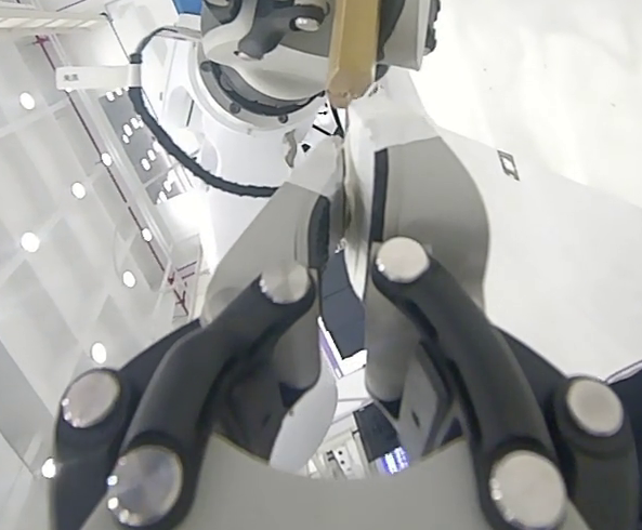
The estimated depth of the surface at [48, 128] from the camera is five hundred forty-one centimetres.
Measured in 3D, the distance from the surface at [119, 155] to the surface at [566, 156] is six hundred nineteen centimetres.
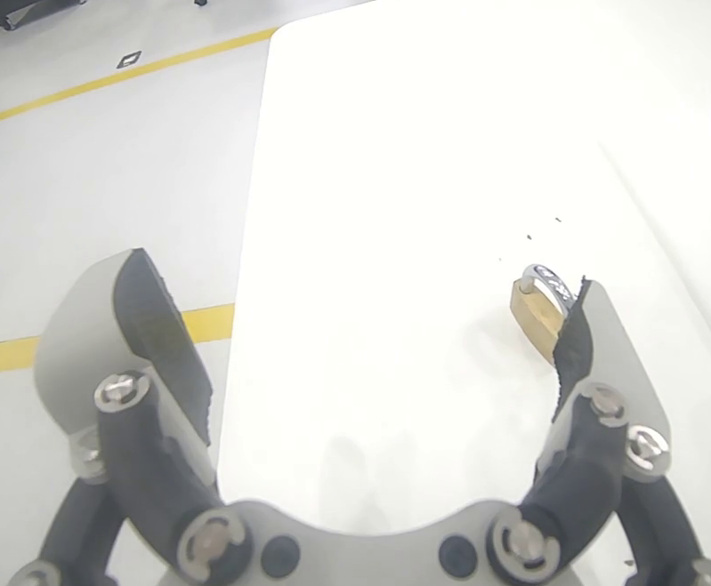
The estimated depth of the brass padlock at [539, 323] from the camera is twenty-one centimetres.
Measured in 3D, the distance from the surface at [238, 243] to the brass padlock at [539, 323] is one hundred thirteen centimetres.
